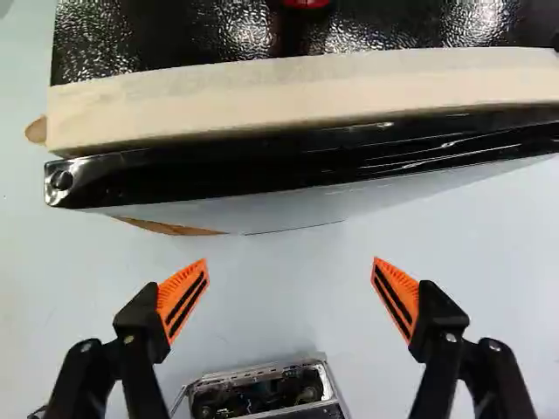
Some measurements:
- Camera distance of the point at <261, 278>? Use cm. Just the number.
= 91
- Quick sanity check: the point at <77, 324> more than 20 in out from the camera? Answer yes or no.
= Yes.
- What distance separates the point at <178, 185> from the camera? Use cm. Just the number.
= 15
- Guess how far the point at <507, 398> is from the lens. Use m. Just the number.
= 0.08
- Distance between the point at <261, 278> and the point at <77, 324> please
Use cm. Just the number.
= 79
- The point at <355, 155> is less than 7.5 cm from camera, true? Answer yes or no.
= No.
